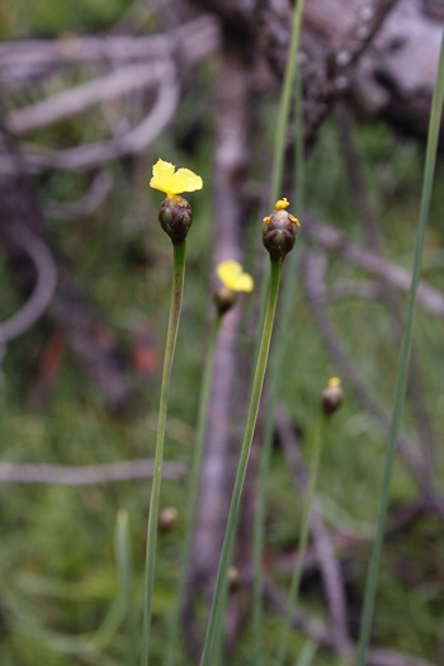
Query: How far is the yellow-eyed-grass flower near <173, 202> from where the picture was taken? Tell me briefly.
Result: Somewhere near 32.4 cm.
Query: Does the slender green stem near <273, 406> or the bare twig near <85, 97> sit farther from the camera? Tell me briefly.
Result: That would be the bare twig.
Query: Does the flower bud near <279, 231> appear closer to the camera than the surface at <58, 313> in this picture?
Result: Yep.
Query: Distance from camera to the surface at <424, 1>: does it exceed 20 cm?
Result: Yep.
